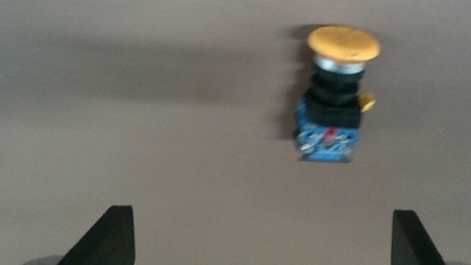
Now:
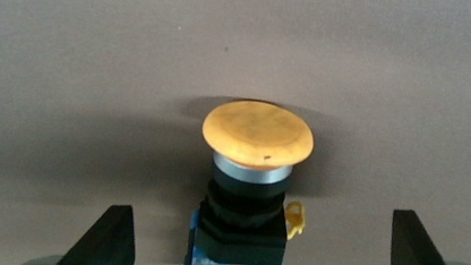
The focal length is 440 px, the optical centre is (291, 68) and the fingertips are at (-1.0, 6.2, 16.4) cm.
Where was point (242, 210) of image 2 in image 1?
[334, 92]
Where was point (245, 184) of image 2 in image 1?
[336, 74]
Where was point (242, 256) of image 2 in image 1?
[335, 122]
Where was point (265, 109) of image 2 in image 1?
[346, 30]
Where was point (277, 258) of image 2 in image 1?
[357, 123]
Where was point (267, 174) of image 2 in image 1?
[352, 67]
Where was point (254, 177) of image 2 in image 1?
[342, 69]
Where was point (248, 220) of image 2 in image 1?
[339, 98]
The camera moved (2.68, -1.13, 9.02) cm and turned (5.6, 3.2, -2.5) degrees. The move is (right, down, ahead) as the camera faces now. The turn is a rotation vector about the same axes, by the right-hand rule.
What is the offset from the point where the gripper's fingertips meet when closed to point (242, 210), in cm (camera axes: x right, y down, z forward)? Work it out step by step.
Match in image 1: (334, 92)
Lens distortion: small
With the camera's turn undone = (334, 92) rotated by (-5.6, -3.2, 2.5) degrees = (308, 137)
Parallax in y = 137 - 210 = -73 px
Pixels from centre = 137 - 68 = 69 px
Depth = (focal length * move down - pixels from centre * move ahead) / parallax = (440 * (-1.13) - 69 * 9.02) / (-73) = (-497.2 - 622.38) / (-73) = -1119.58 / (-73) = 15.3 cm
Right of the camera = (x - centre x) * depth / focal length = (242 - 291) * 15.3 / 440 = -1.7 cm
Down from the camera = (y - centre y) * depth / focal length = (210 - 68) * 15.3 / 440 = 4.9 cm
From the fingertips = (right, down, depth) - fingertips = (-1.7, 4.9, 15.3) - (-1.0, 6.2, 16.4) = (-0.7, -1.3, -1.1) cm
Between the fingers? maybe
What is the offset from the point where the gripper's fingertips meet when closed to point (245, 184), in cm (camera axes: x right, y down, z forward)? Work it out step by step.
Match in image 1: (336, 74)
Lens distortion: small
With the camera's turn undone = (336, 74) rotated by (-5.6, -3.2, 2.5) degrees = (310, 119)
Parallax in x = 310 - 245 = 65 px
Pixels from centre = 310 - 291 = 19 px
Depth = (focal length * move right - pixels from centre * move ahead) / parallax = (440 * 2.68 - 19 * 9.02) / 65 = (1179.2 - 171.38) / 65 = 1007.82 / 65 = 15.5 cm
Right of the camera = (x - centre x) * depth / focal length = (245 - 291) * 15.5 / 440 = -1.6 cm
Down from the camera = (y - centre y) * depth / focal length = (184 - 68) * 15.5 / 440 = 4.1 cm
From the fingertips = (right, down, depth) - fingertips = (-1.6, 4.1, 15.5) - (-1.0, 6.2, 16.4) = (-0.6, -2.1, -0.9) cm
Between the fingers? no
